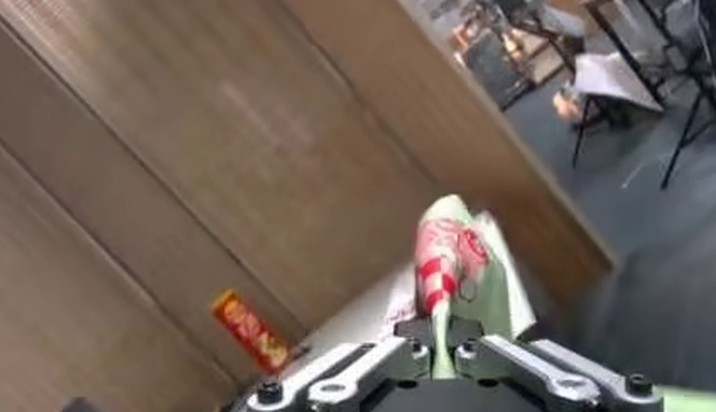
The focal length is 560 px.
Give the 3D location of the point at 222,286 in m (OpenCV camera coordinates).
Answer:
(-0.340, 0.203, 1.453)

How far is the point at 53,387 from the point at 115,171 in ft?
2.199

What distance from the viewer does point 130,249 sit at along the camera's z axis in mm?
1637

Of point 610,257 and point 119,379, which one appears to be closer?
point 610,257

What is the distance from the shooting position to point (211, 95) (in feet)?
4.344

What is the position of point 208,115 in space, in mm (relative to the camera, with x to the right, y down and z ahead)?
(-344, -212, 1332)

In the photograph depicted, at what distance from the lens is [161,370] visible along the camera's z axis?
5.432 feet

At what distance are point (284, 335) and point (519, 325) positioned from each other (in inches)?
35.35

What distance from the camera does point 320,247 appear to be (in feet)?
4.609

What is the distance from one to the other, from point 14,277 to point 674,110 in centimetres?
290.1

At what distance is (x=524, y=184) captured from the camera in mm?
1034

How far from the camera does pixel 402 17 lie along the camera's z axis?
91.6 cm

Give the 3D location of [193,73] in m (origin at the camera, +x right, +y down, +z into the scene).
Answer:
(-0.374, -0.305, 1.312)

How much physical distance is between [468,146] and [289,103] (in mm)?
470

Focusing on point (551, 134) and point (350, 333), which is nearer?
point (350, 333)

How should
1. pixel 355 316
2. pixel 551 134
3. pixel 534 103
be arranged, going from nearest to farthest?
pixel 355 316 < pixel 551 134 < pixel 534 103

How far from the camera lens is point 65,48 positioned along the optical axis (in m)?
1.280

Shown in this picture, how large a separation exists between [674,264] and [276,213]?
101.8 cm

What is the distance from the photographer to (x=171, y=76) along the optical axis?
51.45 inches

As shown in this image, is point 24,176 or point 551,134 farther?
point 551,134

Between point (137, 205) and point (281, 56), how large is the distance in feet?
1.804

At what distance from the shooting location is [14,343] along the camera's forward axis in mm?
1633

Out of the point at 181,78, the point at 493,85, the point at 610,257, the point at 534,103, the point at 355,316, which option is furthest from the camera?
the point at 493,85
